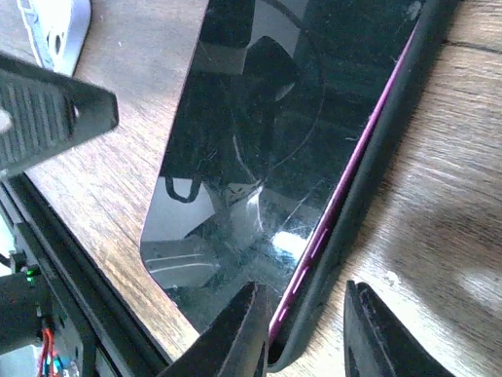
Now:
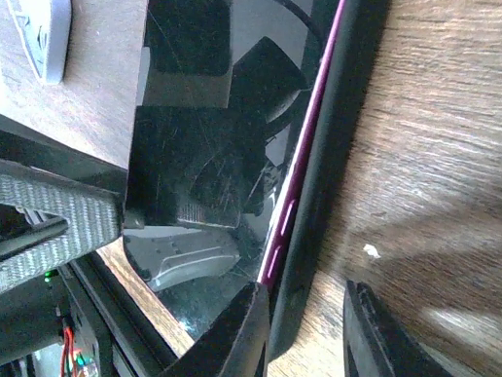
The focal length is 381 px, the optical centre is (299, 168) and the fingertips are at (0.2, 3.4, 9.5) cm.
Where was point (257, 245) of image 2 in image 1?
[287, 266]
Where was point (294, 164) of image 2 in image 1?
[332, 200]
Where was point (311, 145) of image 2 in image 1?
[350, 186]
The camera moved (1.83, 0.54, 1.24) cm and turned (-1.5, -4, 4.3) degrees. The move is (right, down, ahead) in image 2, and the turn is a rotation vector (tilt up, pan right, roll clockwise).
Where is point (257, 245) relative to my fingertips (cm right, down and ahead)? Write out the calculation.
Match in image 1: (287, 266)
Lens distortion: small
Corrected for the turn = (287, 266) rotated by (1.5, 4, -4.3) degrees = (321, 255)
Shift in x = 321 − 257 = 64 px
Pixels from centre = 321 − 299 = 22 px
Depth = (focal length × move right − pixels from centre × move ahead) ÷ shift = (381 × 1.83 − 22 × 1.24) ÷ 64 = (697.23 − 27.28) ÷ 64 = 669.95 ÷ 64 = 10.5 cm
Right of the camera = (x − centre x) × depth ÷ focal length = (257 − 299) × 10.5 ÷ 381 = -1.2 cm
Down from the camera = (y − centre y) × depth ÷ focal length = (245 − 168) × 10.5 ÷ 381 = 2.1 cm
Offset = (right, down, depth) − fingertips = (-1.2, 2.1, 10.5) − (0.2, 3.4, 9.5) = (-1.4, -1.3, 1.0) cm
Is that point where the fingertips would close? maybe
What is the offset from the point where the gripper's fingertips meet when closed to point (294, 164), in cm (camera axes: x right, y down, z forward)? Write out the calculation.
Match in image 1: (332, 200)
Lens distortion: small
Corrected for the turn = (332, 200) rotated by (1.5, 4, -4.3) degrees = (361, 187)
Shift in x = 361 − 294 = 67 px
Pixels from centre = 361 − 299 = 62 px
Depth = (focal length × move right − pixels from centre × move ahead) ÷ shift = (381 × 1.83 − 62 × 1.24) ÷ 67 = (697.23 − 76.88) ÷ 67 = 620.35 ÷ 67 = 9.3 cm
Right of the camera = (x − centre x) × depth ÷ focal length = (294 − 299) × 9.3 ÷ 381 = -0.1 cm
Down from the camera = (y − centre y) × depth ÷ focal length = (164 − 168) × 9.3 ÷ 381 = -0.1 cm
Offset = (right, down, depth) − fingertips = (-0.1, -0.1, 9.3) − (0.2, 3.4, 9.5) = (-0.3, -3.5, -0.2) cm
Is that point where the fingertips would close? no
